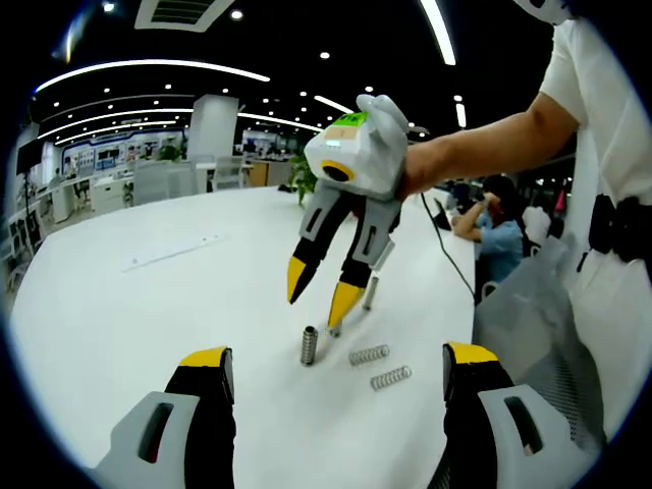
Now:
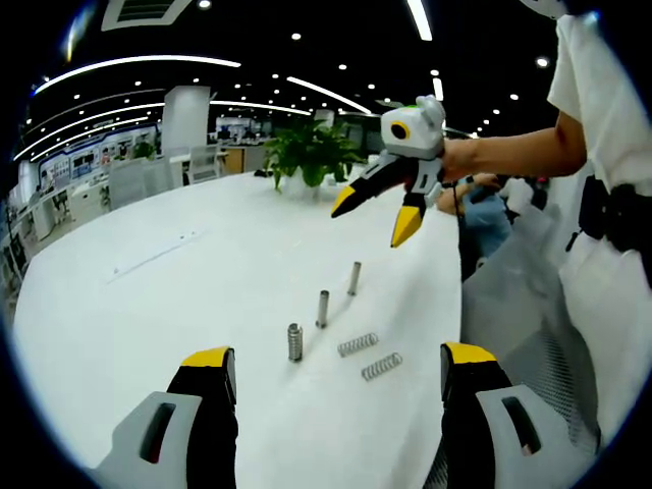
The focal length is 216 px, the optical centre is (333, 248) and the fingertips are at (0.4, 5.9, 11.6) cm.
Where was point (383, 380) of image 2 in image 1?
[391, 391]
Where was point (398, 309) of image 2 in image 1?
[411, 324]
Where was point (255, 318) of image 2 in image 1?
[269, 322]
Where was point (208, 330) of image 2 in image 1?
[219, 331]
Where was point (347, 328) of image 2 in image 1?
[360, 339]
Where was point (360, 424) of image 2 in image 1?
[364, 431]
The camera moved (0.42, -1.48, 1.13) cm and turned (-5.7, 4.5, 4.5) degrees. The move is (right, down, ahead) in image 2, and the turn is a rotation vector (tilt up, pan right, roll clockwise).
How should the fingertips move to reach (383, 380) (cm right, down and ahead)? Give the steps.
In image 1: (391, 391)
Lens distortion: too large to triangulate
Estimated depth ≈ 21.3 cm
Right of the camera ≈ 5.8 cm
Down from the camera ≈ 15.4 cm
From the fingertips = (right, down, depth) − fingertips = (5.8, 15.4, 21.3) − (0.4, 5.9, 11.6) = (5.4, 9.5, 9.7) cm
Between the fingers? no
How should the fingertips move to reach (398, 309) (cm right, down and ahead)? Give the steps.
In image 1: (411, 324)
Lens distortion: too large to triangulate
Estimated depth ≈ 32.6 cm
Right of the camera ≈ 10.4 cm
Down from the camera ≈ 9.7 cm
From the fingertips = (right, down, depth) − fingertips = (10.4, 9.7, 32.6) − (0.4, 5.9, 11.6) = (10.0, 3.8, 21.0) cm
Between the fingers? no
